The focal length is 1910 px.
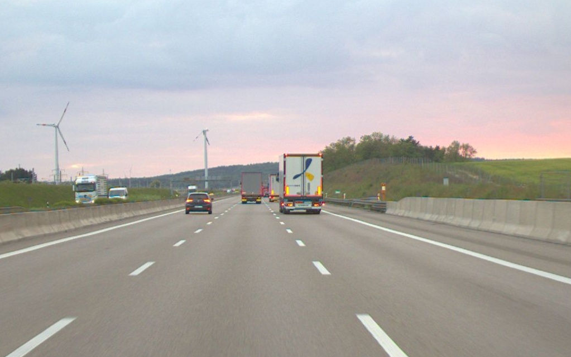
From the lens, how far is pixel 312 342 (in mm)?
19339

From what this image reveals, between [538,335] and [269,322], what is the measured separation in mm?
3539

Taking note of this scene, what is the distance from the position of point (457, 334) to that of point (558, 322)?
240cm

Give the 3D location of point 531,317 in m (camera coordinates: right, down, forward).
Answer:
(2.99, 1.68, 23.30)

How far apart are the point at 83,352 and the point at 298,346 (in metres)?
2.18

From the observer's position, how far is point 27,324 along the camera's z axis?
867 inches

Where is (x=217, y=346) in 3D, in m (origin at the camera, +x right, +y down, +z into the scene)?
(-0.67, 1.66, 18.98)

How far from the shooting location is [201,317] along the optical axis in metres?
23.3

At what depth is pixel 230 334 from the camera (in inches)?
796

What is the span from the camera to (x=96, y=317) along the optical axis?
23230 mm

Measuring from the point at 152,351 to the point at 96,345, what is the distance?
93 centimetres

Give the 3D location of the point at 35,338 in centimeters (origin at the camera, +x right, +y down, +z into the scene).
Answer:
(-262, 167, 1999)

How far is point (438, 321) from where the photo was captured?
22.6 metres

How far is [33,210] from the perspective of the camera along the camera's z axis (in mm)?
58889

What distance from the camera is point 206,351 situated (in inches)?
727

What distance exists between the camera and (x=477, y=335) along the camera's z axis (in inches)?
805

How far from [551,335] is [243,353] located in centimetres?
379

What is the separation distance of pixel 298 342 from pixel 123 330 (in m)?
2.57
